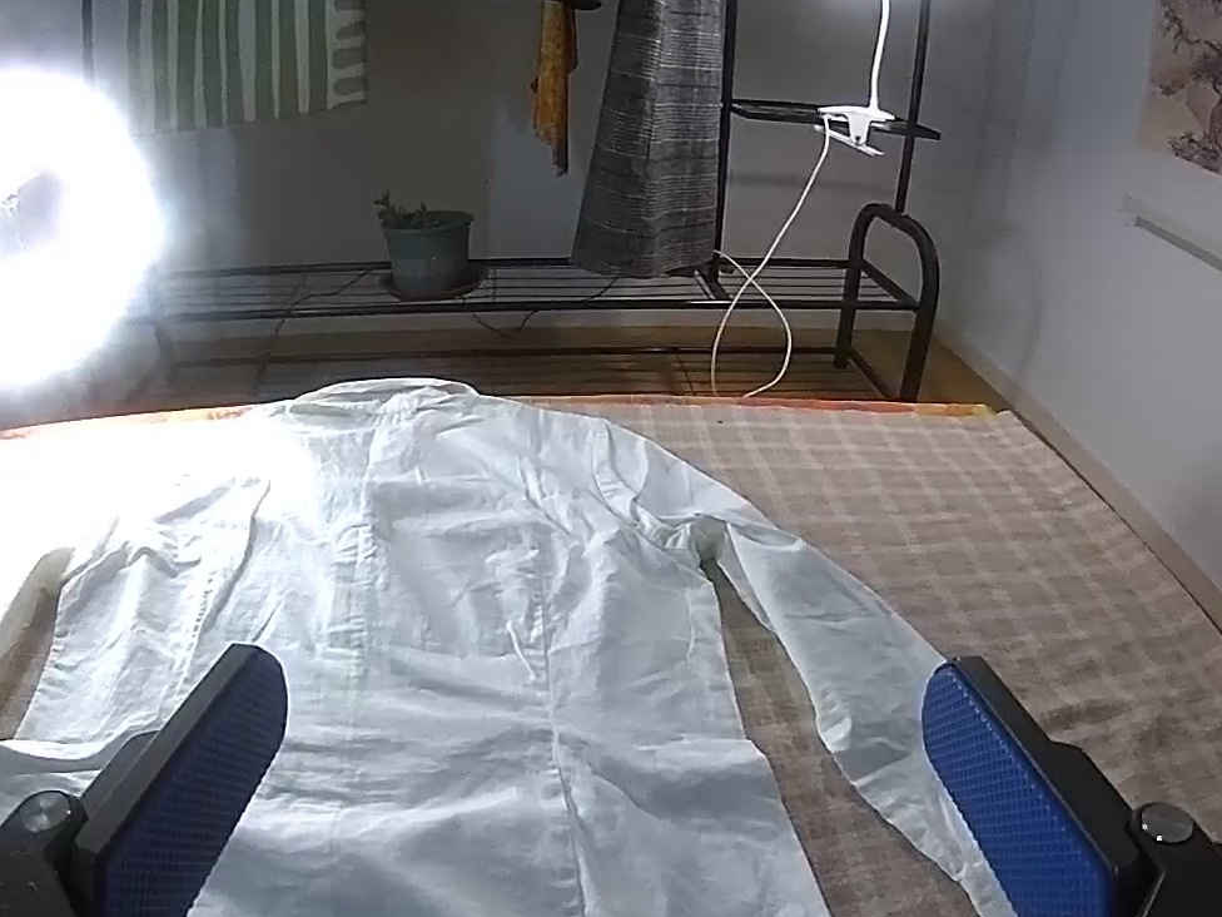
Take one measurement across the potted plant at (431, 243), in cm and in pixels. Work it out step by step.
Real size ≈ 13.3 cm
Edge pixels: (387, 247), (469, 240)
Size in the image = √((469 - 387)² + (247 - 240)²) = 82 px
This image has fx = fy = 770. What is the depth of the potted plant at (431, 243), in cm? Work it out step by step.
Distance = focal length · real size / size in the image = 770 · 13.3 / 82 = 124.9 cm
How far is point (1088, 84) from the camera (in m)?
1.08
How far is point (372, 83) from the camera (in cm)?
137.9
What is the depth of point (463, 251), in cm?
122.4
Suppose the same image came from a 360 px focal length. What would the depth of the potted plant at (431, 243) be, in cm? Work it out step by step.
Distance = focal length · real size / size in the image = 360 · 13.3 / 82 = 58.4 cm
